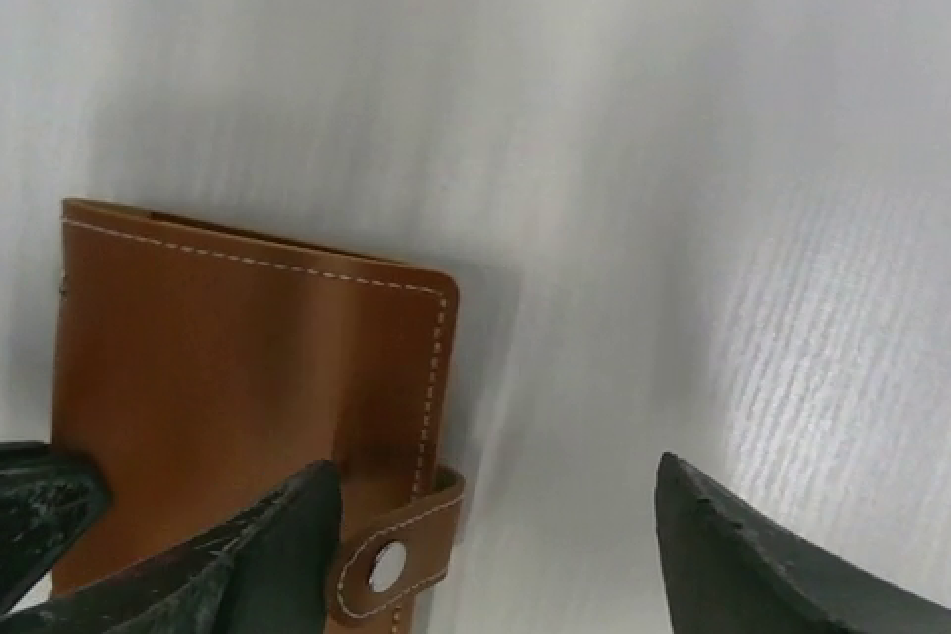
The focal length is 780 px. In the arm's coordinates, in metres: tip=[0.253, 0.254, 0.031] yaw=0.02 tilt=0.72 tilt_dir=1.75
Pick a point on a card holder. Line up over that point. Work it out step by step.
Card holder: pixel (230, 355)
Spot straight below the gripper: (512, 451)
Offset right in the picture ≈ -0.055 m
Offset up in the picture ≈ 0.022 m
Picture right, in the arm's axes = (cos(yaw), sin(yaw)) = (cos(0.02), sin(0.02)) = (1.000, 0.020)
Picture up, in the arm's axes = (-sin(yaw), cos(yaw)) = (-0.020, 1.000)
Move = offset right × picture right + offset up × picture up = -0.055 × (1.000, 0.020) + 0.022 × (-0.020, 1.000) = (-0.055, 0.021) m
Target = tip + move = (0.253, 0.254) + (-0.055, 0.021) = (0.198, 0.275) m
Distance to move = √((-0.055)² + 0.021²) = 0.059 m
Already lined up (within 0.02 m)? 0.059 ≥ 0.02, so no
